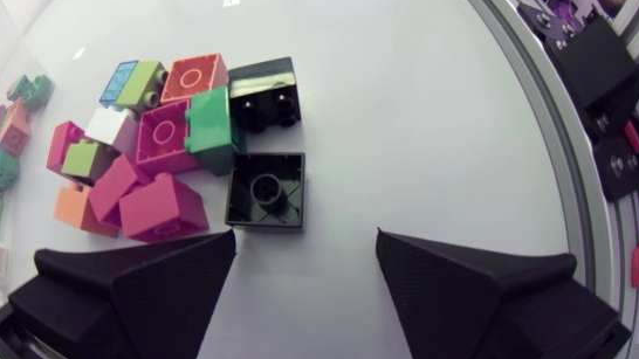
In this picture, how far from the camera is the black brick located at (x=266, y=193)?

11.8 cm

Estimate how far the black brick located at (x=266, y=193) lies from point (x=394, y=336) in the physical scene.

9.1 cm

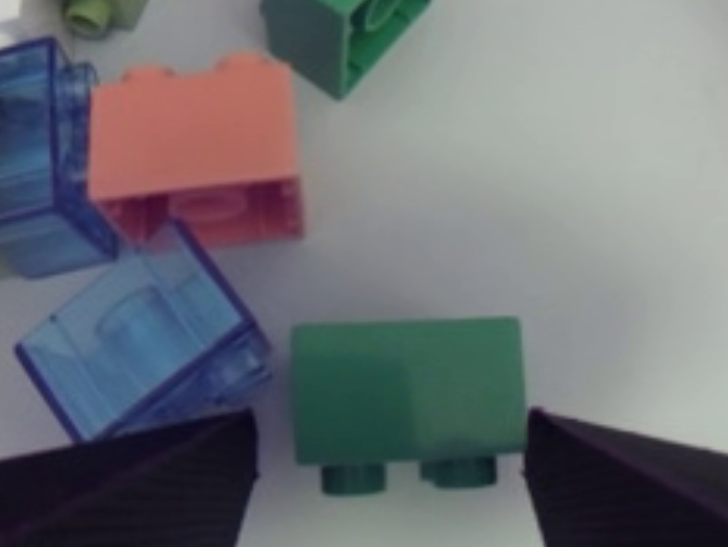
In this picture, how far from the camera is the dark green brick located at (x=404, y=379)?

11.0 cm

Estimate how far point (x=332, y=304) lies from the dark green brick located at (x=404, y=379) in the physical scene.

2.4 cm

